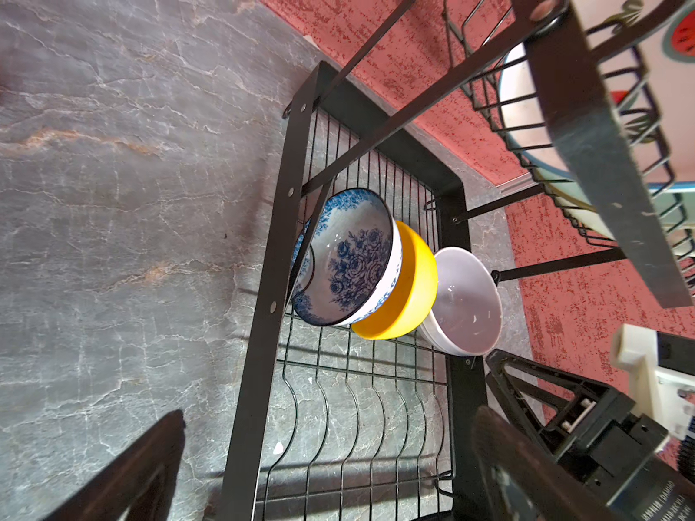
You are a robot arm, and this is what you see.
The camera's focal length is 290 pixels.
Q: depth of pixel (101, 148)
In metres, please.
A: It's 0.212 metres away.
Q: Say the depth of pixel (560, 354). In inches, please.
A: The depth is 26.7 inches.
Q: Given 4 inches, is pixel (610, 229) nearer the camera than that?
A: no
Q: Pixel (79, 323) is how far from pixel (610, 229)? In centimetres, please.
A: 31.1 centimetres
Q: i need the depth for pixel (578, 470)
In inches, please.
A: Close to 8.3 inches.
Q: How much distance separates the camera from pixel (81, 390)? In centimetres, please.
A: It's about 17.4 centimetres away.
